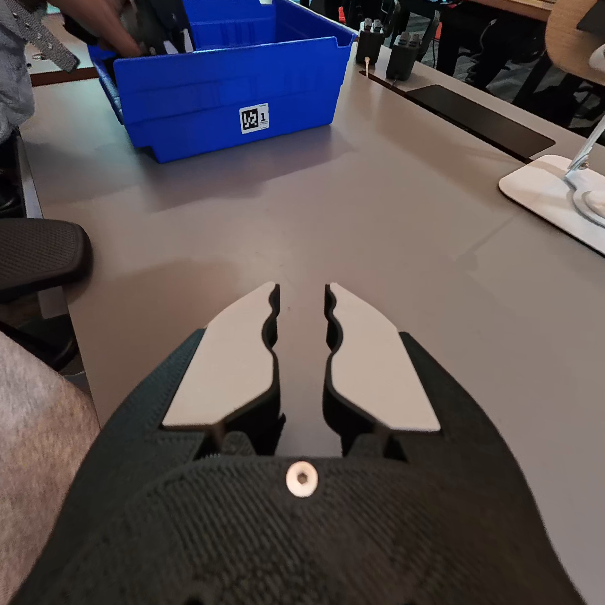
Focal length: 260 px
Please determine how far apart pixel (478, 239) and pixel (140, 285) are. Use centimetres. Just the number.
34.8
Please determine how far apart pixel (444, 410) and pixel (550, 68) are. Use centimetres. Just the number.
248.9
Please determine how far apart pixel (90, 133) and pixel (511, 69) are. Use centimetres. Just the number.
390.8
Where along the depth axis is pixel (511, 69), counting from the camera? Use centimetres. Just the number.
257.9
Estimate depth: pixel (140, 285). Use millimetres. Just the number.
228
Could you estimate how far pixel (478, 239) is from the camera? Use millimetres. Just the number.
286
